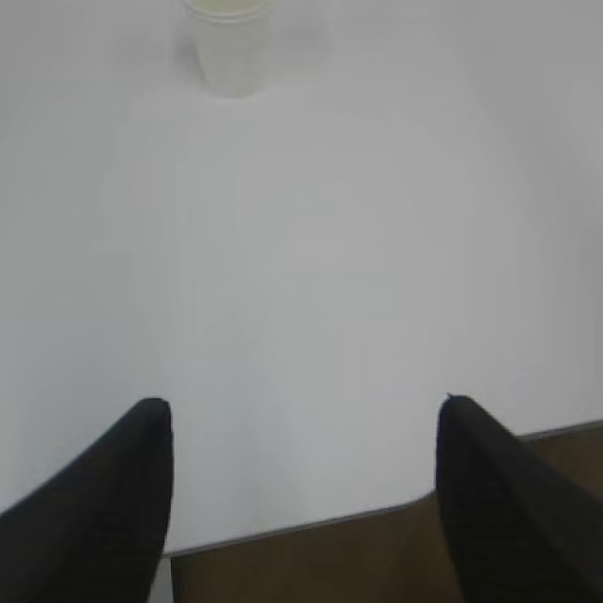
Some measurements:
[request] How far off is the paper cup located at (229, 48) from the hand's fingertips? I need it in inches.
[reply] 16.2
